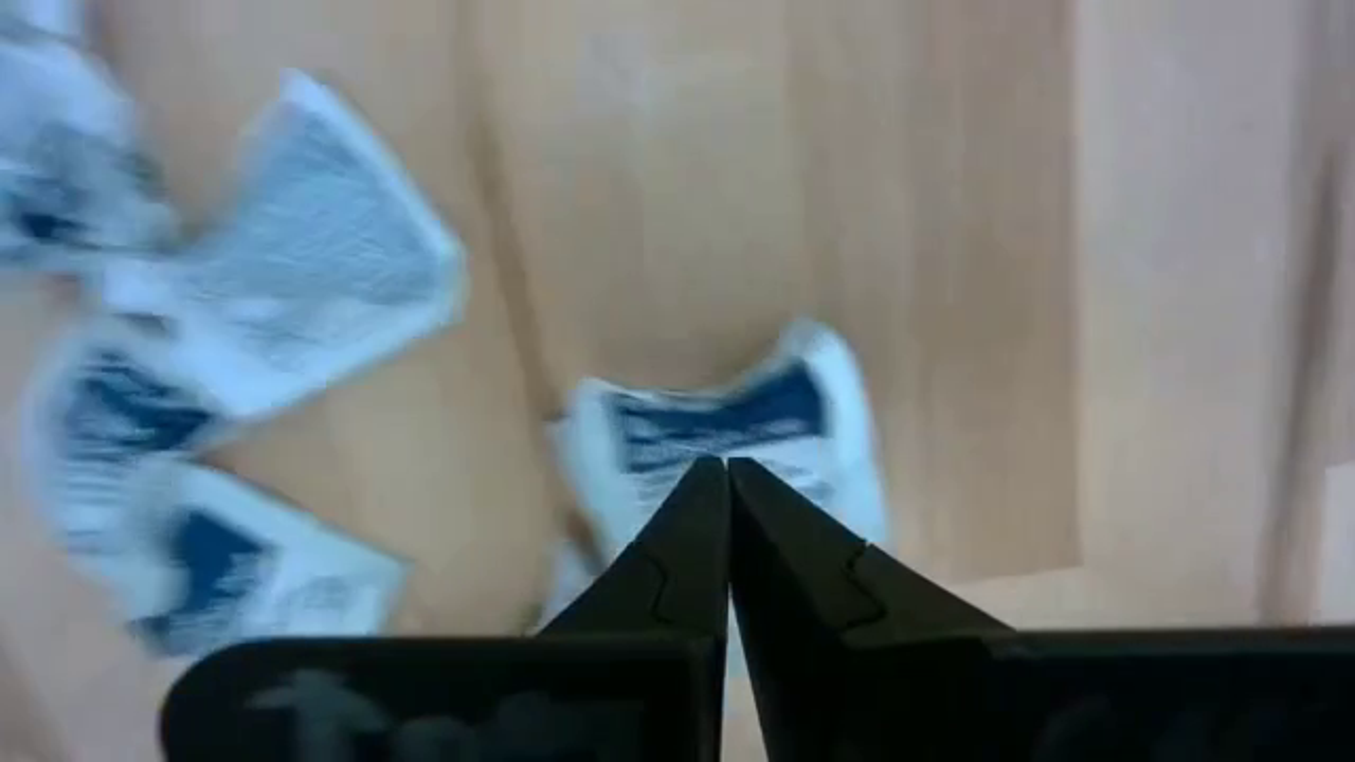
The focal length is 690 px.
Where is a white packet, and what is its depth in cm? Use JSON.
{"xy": [318, 278], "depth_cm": 11.5}
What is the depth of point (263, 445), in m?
0.130
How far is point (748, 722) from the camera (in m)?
0.145
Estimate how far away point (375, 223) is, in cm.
11.4
